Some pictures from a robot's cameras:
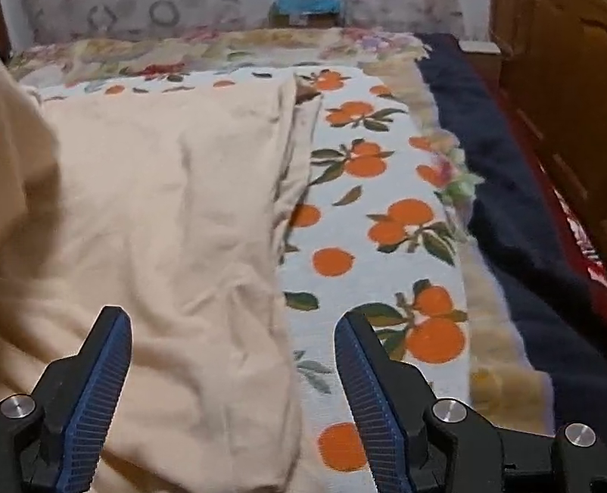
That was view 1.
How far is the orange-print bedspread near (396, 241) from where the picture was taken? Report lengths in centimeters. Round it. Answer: 24 centimeters
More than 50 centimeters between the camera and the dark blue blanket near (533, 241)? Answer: yes
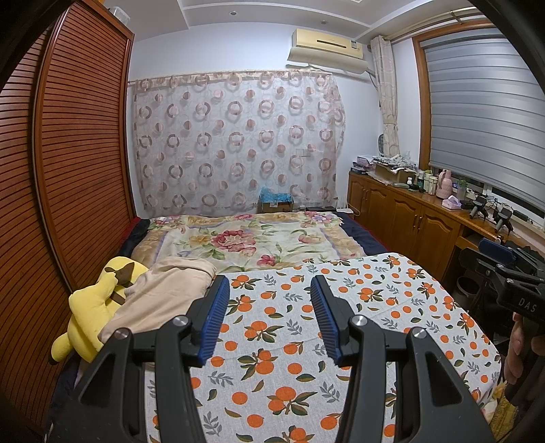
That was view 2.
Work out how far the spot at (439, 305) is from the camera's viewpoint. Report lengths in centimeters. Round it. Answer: 33 centimeters
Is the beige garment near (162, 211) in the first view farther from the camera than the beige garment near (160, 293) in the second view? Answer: no
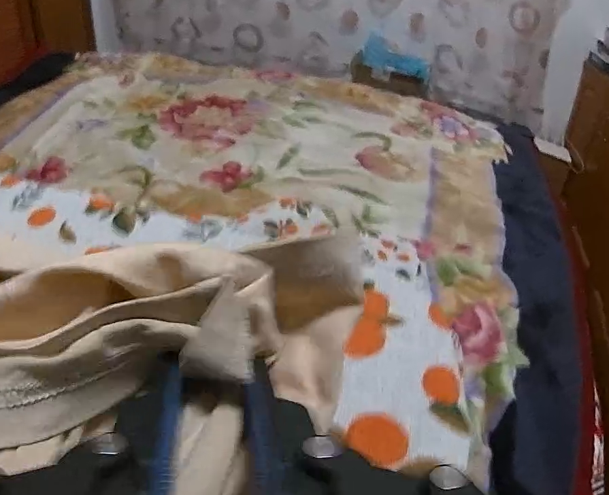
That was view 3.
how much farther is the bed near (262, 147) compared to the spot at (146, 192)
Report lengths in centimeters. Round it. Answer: 19 centimeters
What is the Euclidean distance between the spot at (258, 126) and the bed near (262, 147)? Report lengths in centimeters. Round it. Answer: 11 centimeters
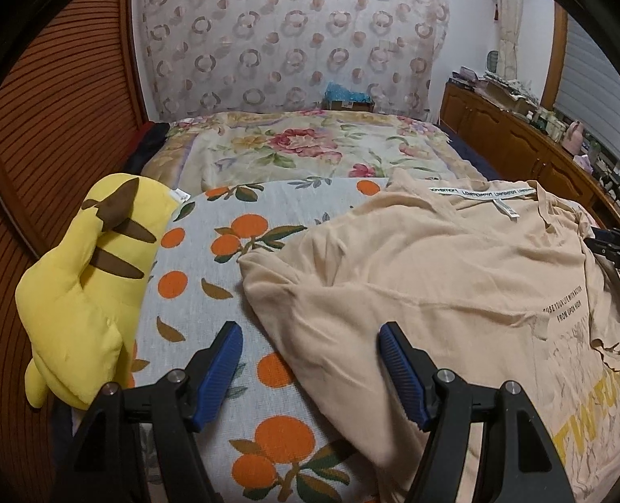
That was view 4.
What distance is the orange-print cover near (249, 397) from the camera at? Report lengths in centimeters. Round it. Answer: 10 centimeters
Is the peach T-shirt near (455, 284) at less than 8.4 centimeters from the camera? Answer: no
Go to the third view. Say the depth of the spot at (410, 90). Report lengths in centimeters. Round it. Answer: 155 centimeters
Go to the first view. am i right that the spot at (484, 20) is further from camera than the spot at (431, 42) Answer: yes
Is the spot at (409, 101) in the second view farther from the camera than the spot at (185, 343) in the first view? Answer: yes
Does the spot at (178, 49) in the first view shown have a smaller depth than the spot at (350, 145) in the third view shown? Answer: no
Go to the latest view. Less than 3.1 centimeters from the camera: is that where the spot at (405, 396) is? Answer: no
